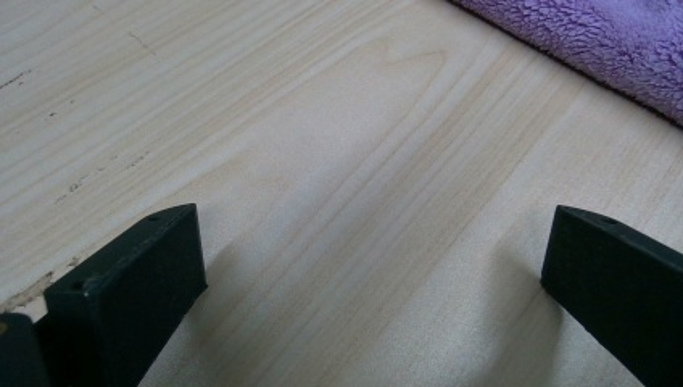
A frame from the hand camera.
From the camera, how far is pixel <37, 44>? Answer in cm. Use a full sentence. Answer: The camera sees pixel <37, 44> at a depth of 13.9 cm.
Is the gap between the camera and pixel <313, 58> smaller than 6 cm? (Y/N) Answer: N
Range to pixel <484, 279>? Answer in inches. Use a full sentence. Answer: The depth of pixel <484, 279> is 3.9 in.
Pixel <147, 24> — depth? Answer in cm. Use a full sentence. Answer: Pixel <147, 24> is at a depth of 14.5 cm.
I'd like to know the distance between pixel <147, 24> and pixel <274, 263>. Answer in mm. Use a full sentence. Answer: The distance of pixel <147, 24> from pixel <274, 263> is about 118 mm.
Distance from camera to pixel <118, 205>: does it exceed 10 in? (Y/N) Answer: N
